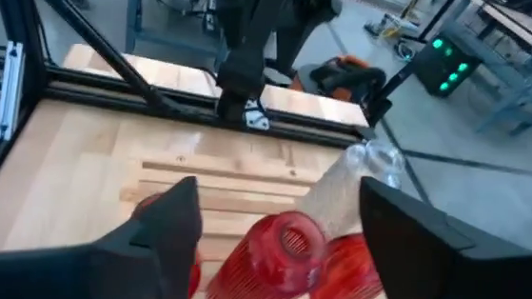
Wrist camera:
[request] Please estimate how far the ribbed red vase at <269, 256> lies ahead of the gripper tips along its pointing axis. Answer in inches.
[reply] 2.1 inches.
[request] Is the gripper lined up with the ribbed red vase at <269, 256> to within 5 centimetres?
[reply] No.
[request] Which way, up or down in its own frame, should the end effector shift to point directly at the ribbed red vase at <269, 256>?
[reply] Down.
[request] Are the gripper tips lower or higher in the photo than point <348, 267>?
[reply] Higher.
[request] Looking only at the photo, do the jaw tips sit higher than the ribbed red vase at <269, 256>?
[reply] Yes.
